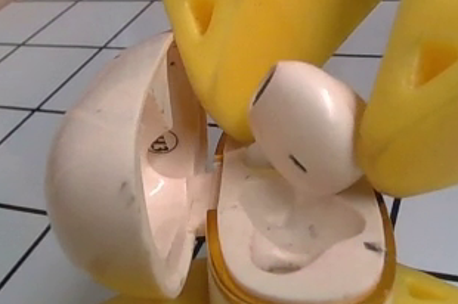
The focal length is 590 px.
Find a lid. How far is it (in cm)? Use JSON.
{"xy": [129, 148], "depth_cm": 5.9}
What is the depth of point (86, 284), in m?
0.310
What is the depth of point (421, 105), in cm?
6.6
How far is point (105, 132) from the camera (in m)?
0.061
